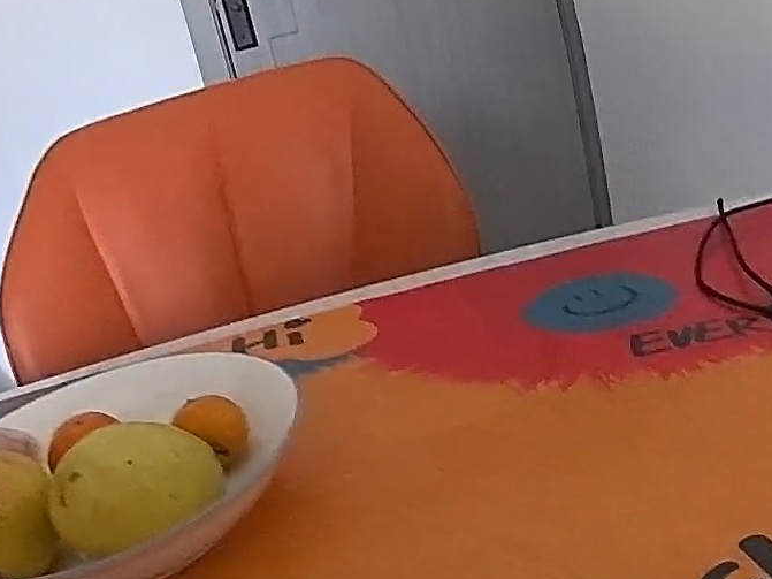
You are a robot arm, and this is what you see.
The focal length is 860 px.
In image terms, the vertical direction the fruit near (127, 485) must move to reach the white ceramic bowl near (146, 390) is up.
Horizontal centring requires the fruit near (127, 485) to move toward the right.
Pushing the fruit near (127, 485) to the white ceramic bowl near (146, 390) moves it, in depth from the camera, farther
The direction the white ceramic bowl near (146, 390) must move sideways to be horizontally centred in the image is right.
